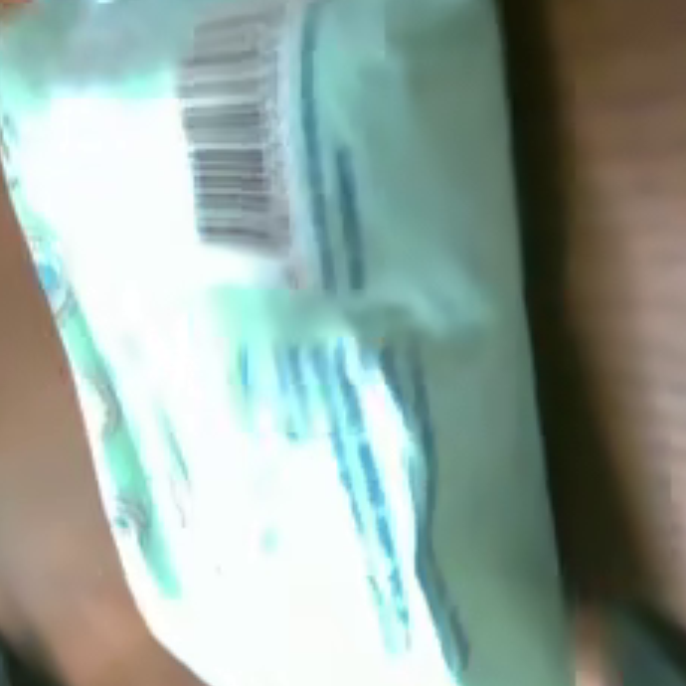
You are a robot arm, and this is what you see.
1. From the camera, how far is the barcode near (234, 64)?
about 9 centimeters
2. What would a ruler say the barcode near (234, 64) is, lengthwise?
about 2 centimeters
